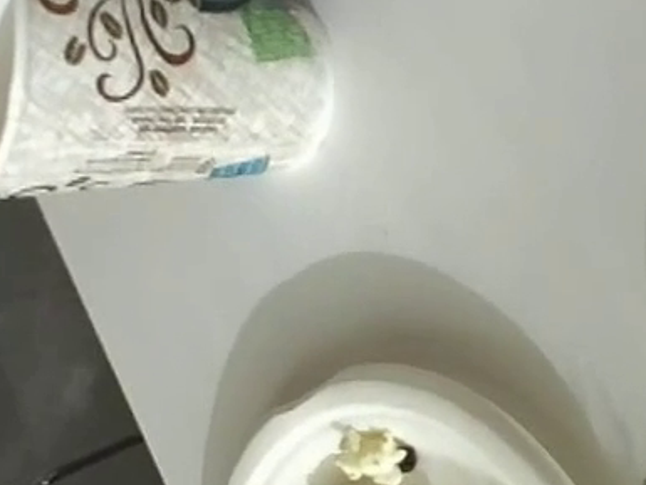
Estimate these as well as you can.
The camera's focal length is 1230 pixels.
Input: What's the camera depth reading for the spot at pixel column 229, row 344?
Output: Close to 48.7 cm.
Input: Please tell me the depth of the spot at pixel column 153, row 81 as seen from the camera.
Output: Estimated at 38.6 cm.
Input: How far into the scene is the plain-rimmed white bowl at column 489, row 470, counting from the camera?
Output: Roughly 36.0 cm from the viewpoint.
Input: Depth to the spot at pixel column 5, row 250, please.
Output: Somewhere near 238.6 cm.
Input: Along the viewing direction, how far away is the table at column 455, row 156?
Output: Looks like 38.7 cm.
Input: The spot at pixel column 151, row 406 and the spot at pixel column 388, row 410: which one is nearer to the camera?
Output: The nearer one is the spot at pixel column 388, row 410.
